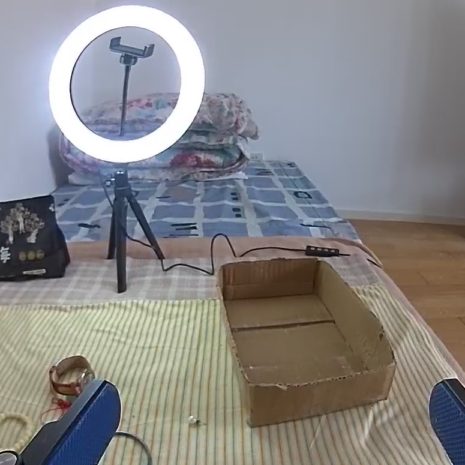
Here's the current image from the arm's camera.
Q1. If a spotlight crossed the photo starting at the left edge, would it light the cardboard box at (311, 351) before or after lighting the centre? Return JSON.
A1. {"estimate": "after"}

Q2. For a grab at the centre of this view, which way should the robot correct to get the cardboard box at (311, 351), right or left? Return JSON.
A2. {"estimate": "right"}

